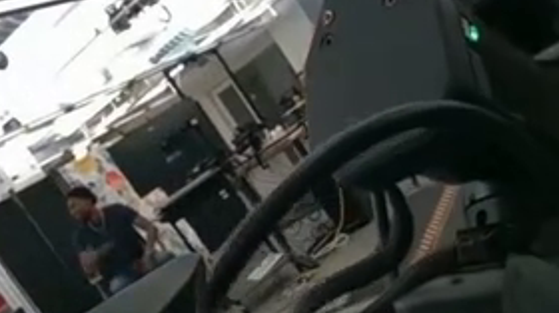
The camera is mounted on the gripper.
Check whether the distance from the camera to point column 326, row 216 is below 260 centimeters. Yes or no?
no
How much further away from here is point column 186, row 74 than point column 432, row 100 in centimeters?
478
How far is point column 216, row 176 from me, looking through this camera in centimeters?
459
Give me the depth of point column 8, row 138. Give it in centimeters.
476
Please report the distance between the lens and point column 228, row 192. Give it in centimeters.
470
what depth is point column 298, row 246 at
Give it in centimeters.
465
